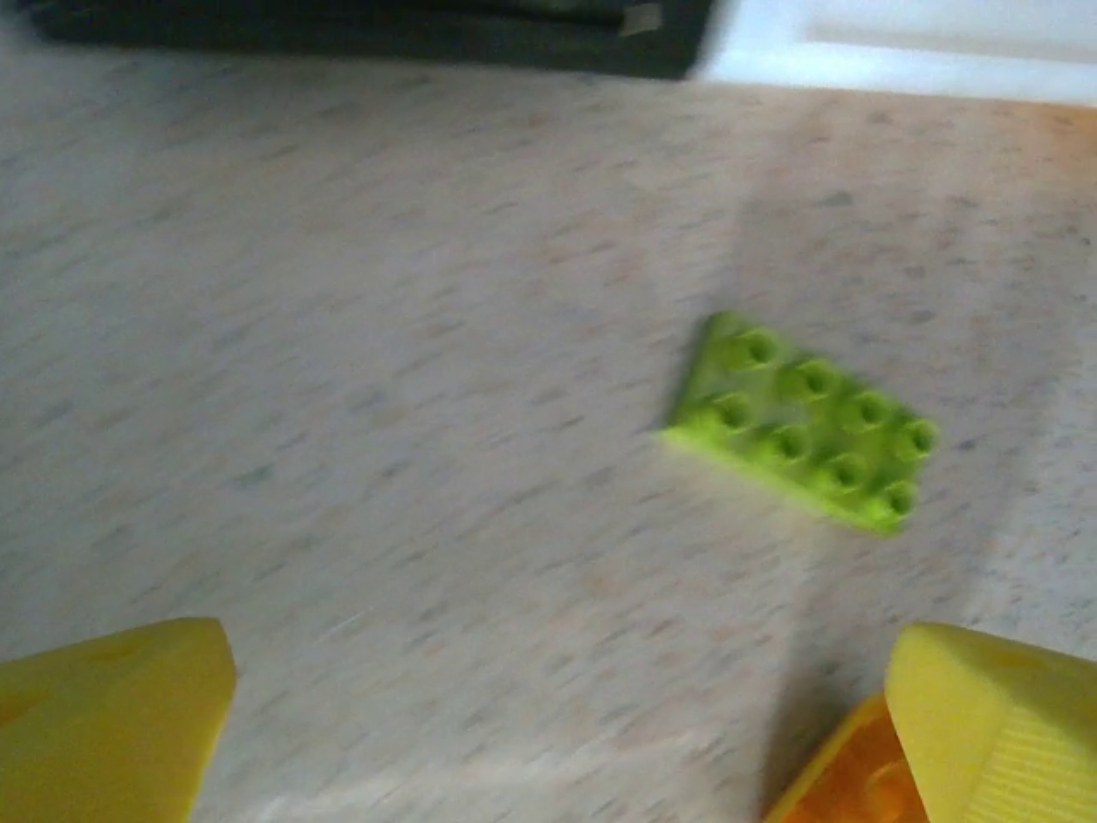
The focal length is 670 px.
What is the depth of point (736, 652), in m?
0.159
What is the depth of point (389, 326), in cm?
14.3
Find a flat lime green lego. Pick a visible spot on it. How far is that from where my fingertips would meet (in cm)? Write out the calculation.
Where the fingertips would meet: pixel (557, 655), depth ~ 9.3 cm
Flat lime green lego: pixel (804, 424), depth ~ 15.4 cm
Forward = object depth - fingertip depth = 15.4 - 9.3 = 6.1 cm
Right of the fingertips ~ 5.8 cm
Down from the fingertips ~ -3.1 cm
Total distance = sqrt(forward**2 + right**2 + down**2) = sqrt(6.1**2 + 5.8**2 + (-3.1)**2) = 9.0 cm
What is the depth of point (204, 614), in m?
0.131
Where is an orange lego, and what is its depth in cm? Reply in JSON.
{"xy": [852, 780], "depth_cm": 15.2}
